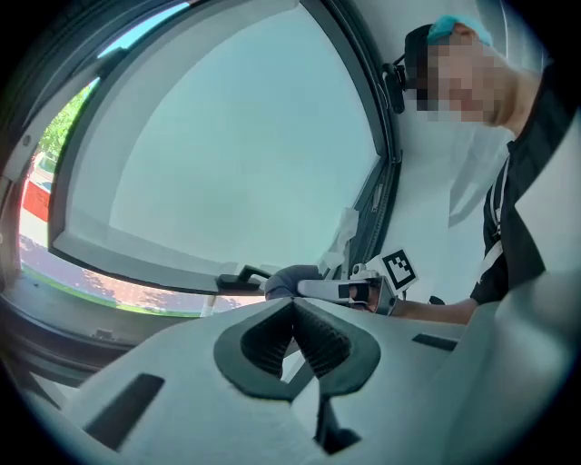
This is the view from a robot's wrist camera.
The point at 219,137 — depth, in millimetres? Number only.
201
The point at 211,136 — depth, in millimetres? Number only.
192
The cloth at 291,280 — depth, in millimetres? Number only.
201
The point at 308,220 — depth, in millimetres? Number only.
441
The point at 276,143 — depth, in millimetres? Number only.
275
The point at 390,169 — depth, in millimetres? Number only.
566
